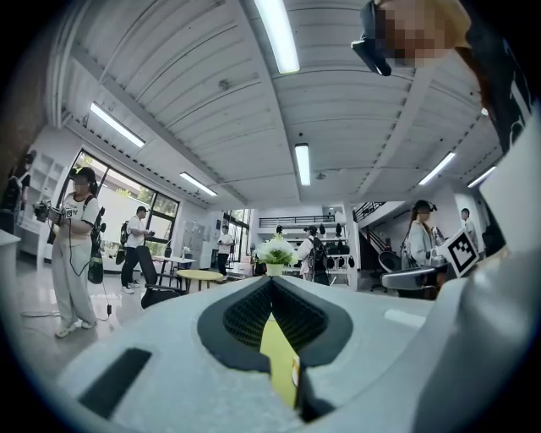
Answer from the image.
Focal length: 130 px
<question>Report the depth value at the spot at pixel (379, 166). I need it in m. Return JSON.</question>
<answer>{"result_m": 2.16}</answer>
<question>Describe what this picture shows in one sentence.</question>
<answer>A wide fisheye view from a gripper shows a bright white room with long ceiling lights, several people standing around, and a potted plant on a surface ahead.</answer>
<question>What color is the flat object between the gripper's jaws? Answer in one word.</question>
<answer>Yellow</answer>
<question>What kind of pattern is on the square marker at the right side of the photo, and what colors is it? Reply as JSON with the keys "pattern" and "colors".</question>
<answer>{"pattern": "blocky square code marker", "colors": ["black", "white"]}</answer>
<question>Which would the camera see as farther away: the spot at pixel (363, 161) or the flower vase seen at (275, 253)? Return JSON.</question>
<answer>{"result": "spot at pixel (363, 161)"}</answer>
